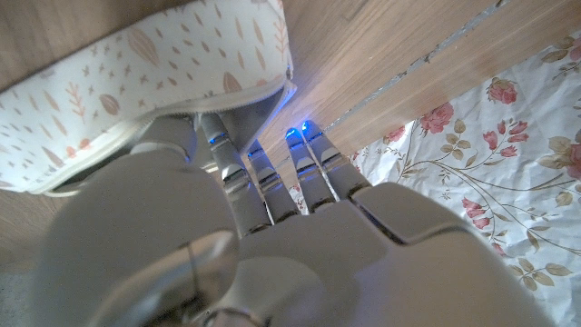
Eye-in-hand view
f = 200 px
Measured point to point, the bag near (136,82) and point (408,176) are 537 mm apart.
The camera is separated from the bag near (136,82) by 94 mm.
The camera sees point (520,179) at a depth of 342 mm.
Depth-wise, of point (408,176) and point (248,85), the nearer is point (248,85).
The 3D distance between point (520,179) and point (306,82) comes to 414 mm.
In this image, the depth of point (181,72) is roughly 94 mm.
